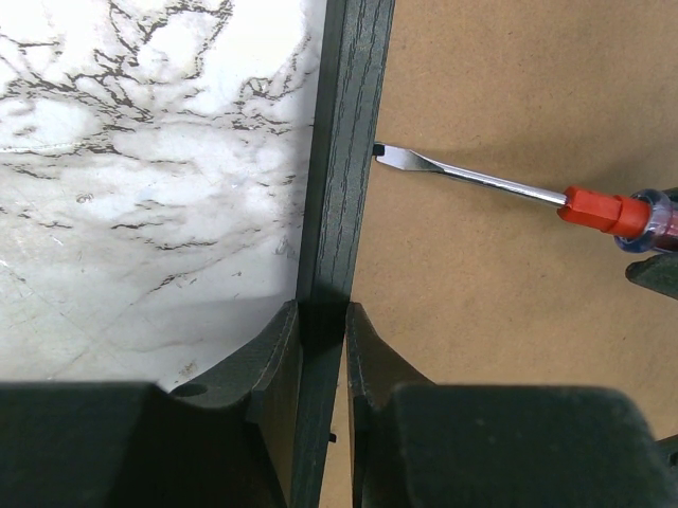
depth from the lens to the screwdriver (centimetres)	12.4
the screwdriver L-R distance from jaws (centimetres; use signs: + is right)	9.7
